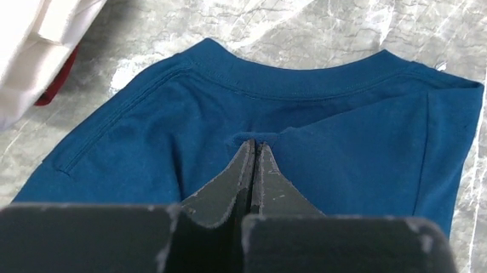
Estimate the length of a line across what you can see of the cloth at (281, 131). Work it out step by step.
Physical size ≈ 29.0 cm
Edge pixels: (89, 117), (469, 146)
Apparent size = √((469 − 89)² + (146 − 117)²) = 381 px
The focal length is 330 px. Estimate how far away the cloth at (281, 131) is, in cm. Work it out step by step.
Depth = focal length × physical size / apparent size = 330 × 29.0 / 381 = 25.1 cm
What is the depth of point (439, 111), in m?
0.259
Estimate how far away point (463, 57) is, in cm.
28.3
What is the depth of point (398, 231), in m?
0.032
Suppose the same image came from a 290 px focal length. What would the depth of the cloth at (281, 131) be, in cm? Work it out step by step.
Depth = focal length × physical size / apparent size = 290 × 29.0 / 381 = 22.1 cm
